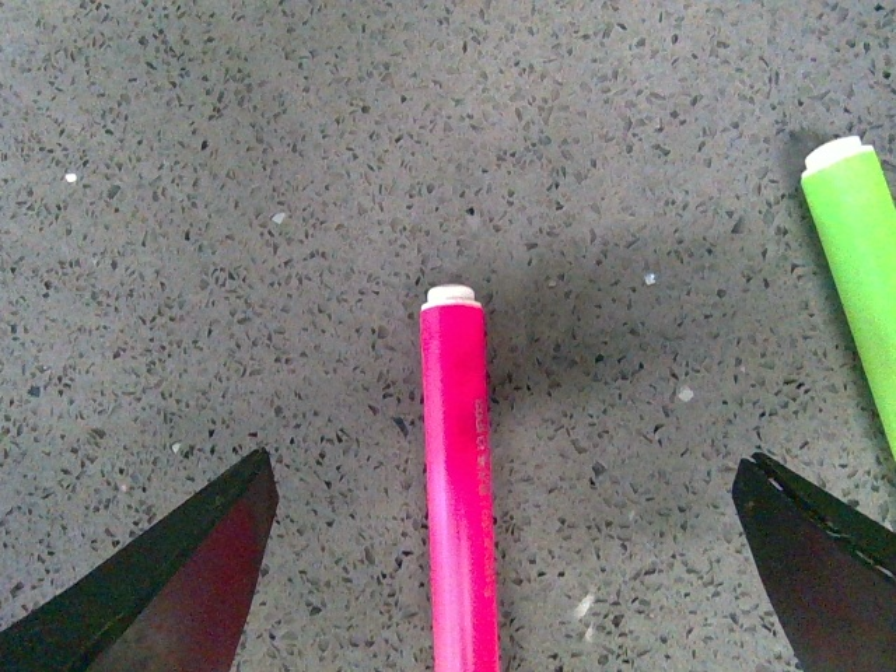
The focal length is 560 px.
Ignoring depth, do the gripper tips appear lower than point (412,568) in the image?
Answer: No.
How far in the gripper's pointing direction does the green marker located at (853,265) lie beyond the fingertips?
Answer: 3.9 centimetres.
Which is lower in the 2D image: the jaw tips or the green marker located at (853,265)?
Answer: The jaw tips.
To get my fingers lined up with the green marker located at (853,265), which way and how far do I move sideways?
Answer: Right 8.2 centimetres.
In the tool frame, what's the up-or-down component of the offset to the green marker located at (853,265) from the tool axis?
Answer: Up 2.3 centimetres.
